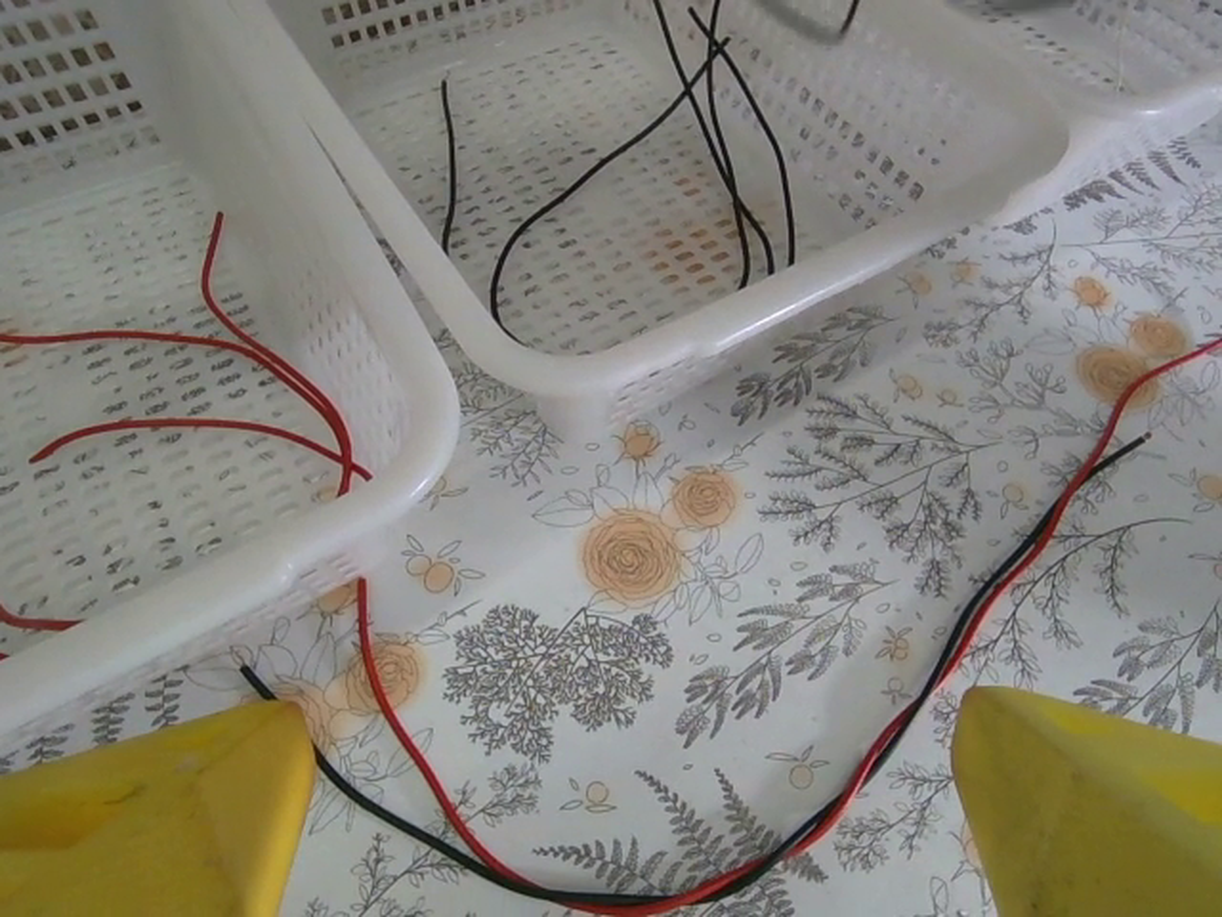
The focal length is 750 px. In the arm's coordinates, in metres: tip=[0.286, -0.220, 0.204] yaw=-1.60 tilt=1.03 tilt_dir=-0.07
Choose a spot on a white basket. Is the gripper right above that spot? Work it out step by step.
White basket: pixel (167, 539)
Spot straight below the gripper: (602, 862)
Gap right in the image ≈ -0.175 m
Gap up in the image ≈ 0.114 m
Image right, in the arm's axes = (cos(yaw), sin(yaw)) = (cos(-1.60), sin(-1.60)) = (-0.029, -1.000)
Image up, in the arm's axes = (-sin(yaw), cos(yaw)) = (1.000, -0.029)
Move = gap right × image right + gap up × image up = -0.175 × (-0.029, -1.000) + 0.114 × (1.000, -0.029) = (0.119, 0.172) m
New position = tip + move = (0.286, -0.220) + (0.119, 0.172) = (0.405, -0.048) m
Length of the move = √(0.119² + 0.172²) = 0.209 m
Lined up (within 0.02 m)? 0.209 ≥ 0.02, so no
